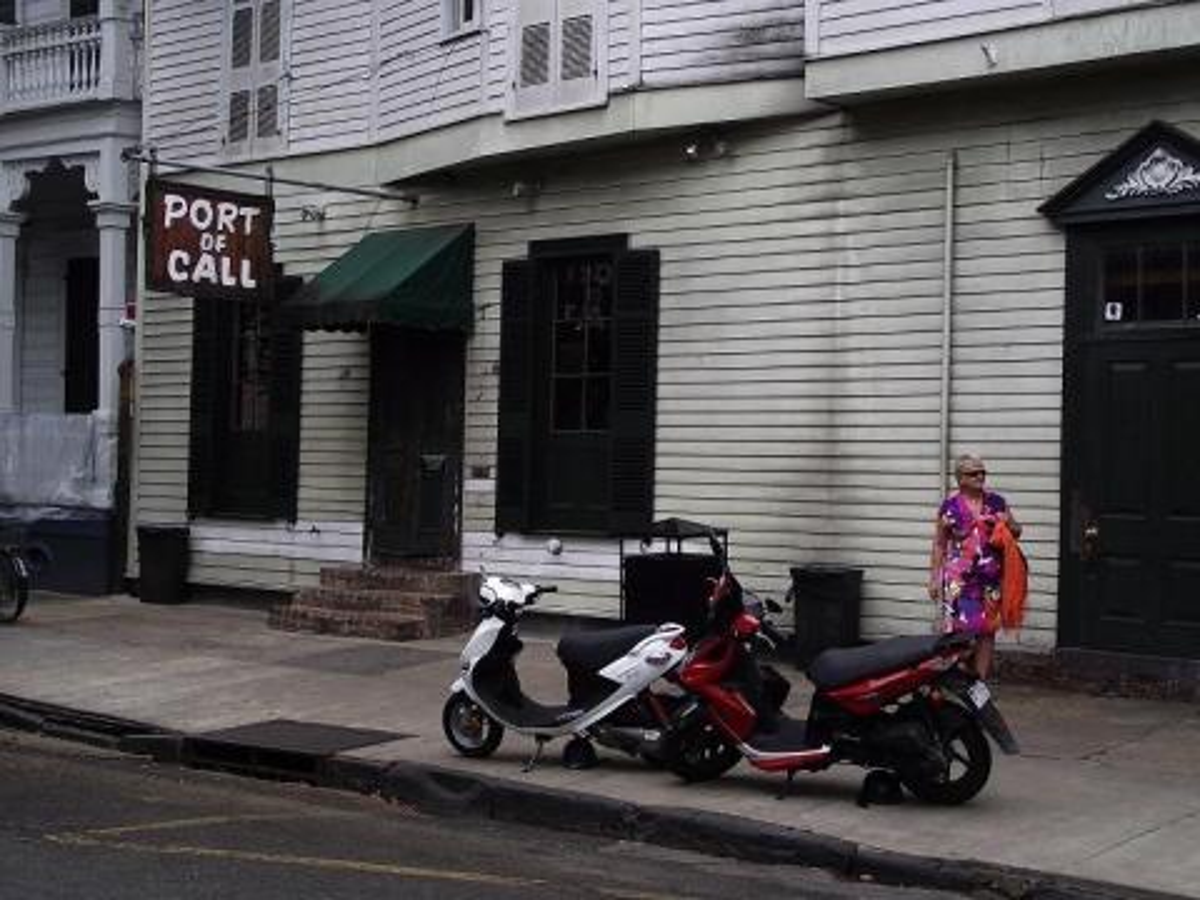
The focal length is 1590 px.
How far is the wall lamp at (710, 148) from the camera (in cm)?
1325.0
